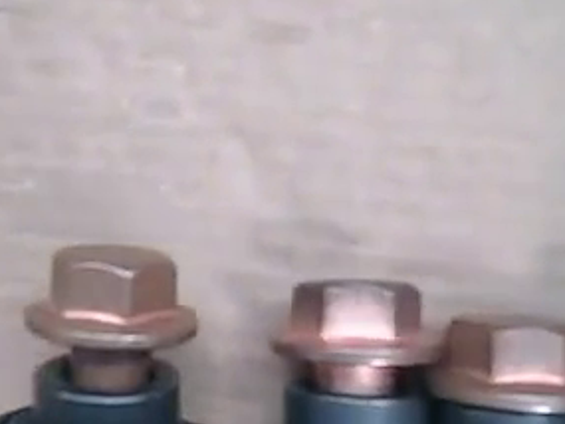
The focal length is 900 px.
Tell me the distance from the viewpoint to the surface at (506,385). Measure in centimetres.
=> 11.9 centimetres.
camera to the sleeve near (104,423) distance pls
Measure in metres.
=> 0.106 metres.
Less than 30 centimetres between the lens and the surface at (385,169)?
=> Yep.
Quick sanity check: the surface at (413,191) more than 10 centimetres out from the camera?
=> Yep.
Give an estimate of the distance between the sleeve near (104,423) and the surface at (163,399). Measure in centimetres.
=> 0.8 centimetres.
